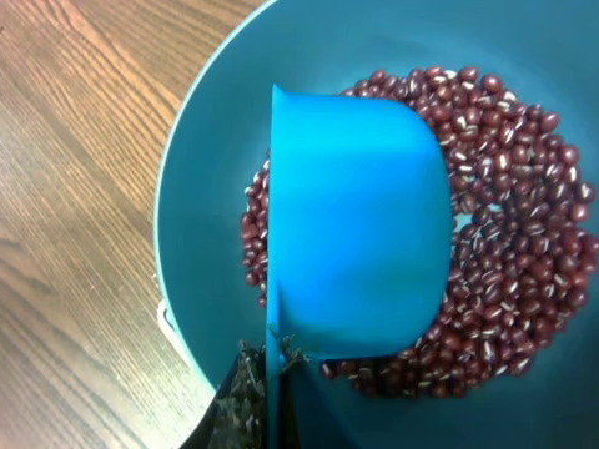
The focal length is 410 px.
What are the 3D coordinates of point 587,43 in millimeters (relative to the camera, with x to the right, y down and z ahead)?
(88, -56, 127)

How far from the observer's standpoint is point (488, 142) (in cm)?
16.3

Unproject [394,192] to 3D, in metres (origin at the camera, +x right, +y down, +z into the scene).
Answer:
(0.024, -0.008, 0.102)

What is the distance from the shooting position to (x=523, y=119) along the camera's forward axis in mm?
160

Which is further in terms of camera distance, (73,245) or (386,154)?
(73,245)

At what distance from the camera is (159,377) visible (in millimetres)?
256

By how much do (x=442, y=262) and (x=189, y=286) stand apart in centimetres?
9.2

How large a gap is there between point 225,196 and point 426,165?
0.316 feet

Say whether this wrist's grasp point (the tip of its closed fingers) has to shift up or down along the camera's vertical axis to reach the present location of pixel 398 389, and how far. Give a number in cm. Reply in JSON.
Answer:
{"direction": "down", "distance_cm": 3.2}

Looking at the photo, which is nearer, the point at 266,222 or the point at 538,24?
the point at 538,24

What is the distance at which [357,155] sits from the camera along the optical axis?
0.341 feet

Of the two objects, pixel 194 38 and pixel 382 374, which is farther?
pixel 194 38

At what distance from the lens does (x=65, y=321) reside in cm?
28.0

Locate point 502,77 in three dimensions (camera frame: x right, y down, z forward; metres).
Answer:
(0.080, -0.058, 0.162)

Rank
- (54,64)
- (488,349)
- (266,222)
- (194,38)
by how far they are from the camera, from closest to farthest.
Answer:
1. (488,349)
2. (266,222)
3. (194,38)
4. (54,64)

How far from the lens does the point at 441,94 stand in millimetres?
168

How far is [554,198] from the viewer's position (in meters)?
0.156

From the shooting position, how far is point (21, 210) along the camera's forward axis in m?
0.300

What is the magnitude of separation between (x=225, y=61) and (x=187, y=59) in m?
0.140

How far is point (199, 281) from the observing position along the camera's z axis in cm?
15.7

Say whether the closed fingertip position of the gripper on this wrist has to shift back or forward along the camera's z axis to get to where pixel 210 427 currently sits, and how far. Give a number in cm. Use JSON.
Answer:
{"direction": "back", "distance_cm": 3.5}

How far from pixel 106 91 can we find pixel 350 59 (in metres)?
0.198

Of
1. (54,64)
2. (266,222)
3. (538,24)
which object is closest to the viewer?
(538,24)

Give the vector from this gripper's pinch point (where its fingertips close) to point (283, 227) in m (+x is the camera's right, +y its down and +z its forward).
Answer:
(0.001, -0.034, 0.000)

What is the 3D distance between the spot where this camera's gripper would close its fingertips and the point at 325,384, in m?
0.077

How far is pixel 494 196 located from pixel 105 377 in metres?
0.260
